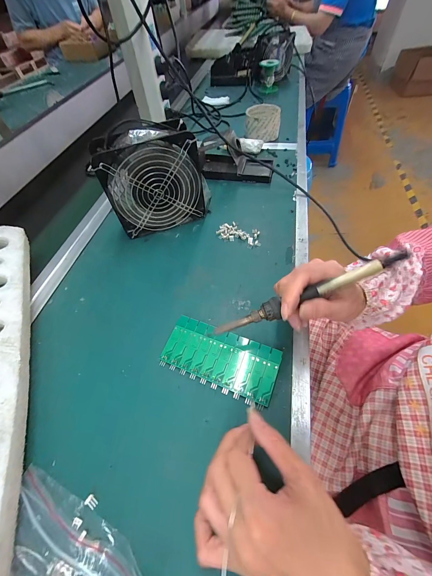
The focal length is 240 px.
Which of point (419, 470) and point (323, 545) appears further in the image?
point (419, 470)

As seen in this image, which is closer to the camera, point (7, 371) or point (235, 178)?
point (7, 371)

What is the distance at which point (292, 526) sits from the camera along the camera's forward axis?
0.489 ft

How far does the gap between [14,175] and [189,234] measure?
41.3 cm

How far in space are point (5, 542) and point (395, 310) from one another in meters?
0.448

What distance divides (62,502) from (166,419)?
4.65 inches

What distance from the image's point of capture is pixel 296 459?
18.4 cm

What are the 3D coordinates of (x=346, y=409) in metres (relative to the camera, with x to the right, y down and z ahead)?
(0.208, 0.194, 0.376)

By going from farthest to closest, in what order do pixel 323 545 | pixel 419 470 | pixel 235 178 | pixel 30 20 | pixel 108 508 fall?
1. pixel 30 20
2. pixel 235 178
3. pixel 419 470
4. pixel 108 508
5. pixel 323 545

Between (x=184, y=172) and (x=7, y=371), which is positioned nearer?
(x=7, y=371)

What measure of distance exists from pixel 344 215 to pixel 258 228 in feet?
5.878

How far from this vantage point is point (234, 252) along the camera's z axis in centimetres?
39.5

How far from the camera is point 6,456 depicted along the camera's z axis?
220 millimetres

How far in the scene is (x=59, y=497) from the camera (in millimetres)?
225

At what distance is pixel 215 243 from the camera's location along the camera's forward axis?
0.410 metres

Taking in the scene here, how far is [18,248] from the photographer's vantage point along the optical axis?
0.354 meters

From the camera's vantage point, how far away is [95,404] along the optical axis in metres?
0.290

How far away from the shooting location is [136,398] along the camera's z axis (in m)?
0.306

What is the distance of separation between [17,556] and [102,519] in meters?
0.067

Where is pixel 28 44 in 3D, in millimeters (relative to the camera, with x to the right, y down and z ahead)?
(-1186, -1544, 1489)

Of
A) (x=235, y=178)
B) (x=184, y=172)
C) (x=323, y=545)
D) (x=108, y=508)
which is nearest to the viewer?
(x=323, y=545)

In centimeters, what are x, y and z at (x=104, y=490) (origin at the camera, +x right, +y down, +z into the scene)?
(-11.1, 20.1, 23.4)

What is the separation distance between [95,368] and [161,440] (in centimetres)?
12.6
